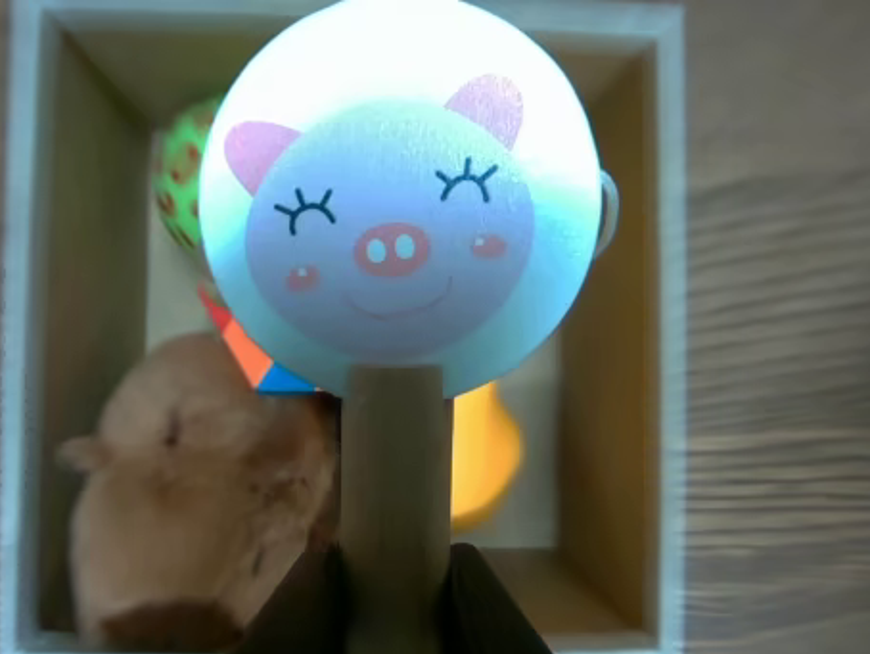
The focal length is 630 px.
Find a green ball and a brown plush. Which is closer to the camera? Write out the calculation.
Green ball: pixel (177, 165), depth ≈ 20.9 cm
Brown plush: pixel (207, 461), depth ≈ 17.1 cm
Comparison: 17.1 < 20.9
Answer: brown plush
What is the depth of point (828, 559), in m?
0.283
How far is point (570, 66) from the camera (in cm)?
20.4
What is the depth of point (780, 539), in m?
0.282
